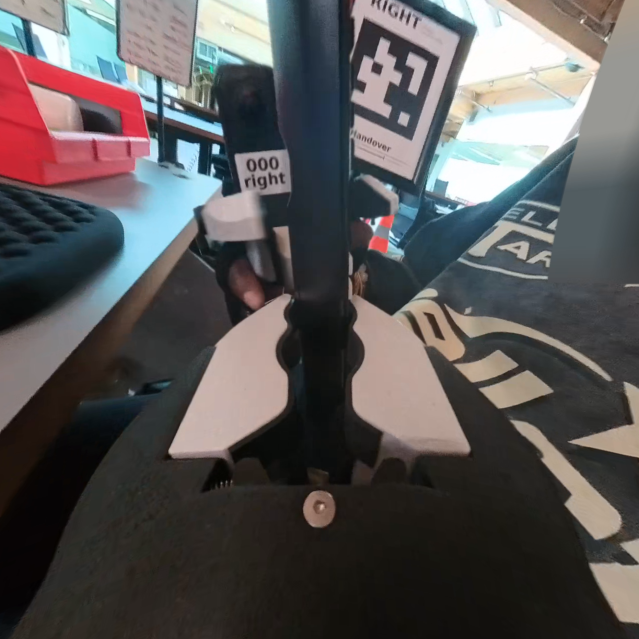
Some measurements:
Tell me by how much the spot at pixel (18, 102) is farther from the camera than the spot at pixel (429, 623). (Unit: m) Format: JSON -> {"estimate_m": 0.20}
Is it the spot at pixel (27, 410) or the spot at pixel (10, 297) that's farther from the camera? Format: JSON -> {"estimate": "spot at pixel (10, 297)"}
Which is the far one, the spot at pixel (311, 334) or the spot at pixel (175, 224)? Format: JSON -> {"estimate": "spot at pixel (175, 224)"}
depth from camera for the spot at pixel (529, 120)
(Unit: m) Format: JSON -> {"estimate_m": 4.55}
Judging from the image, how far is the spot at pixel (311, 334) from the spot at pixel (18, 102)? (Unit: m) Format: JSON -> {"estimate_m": 0.33}
